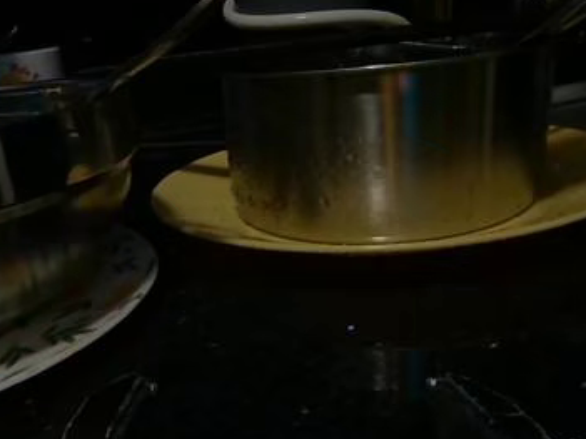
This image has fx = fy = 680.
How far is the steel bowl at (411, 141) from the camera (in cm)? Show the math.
Real size ≈ 12.7 cm
Opposite edges: (230, 151), (545, 134)
Size in pixels = sqrt((545 - 230)^2 + (151 - 134)^2) = 315 px
Depth = focal length * real size / size in pixels = 680 * 12.7 / 315 = 27.4 cm
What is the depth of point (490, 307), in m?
0.212
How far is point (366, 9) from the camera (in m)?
0.550
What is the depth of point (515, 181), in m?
0.263
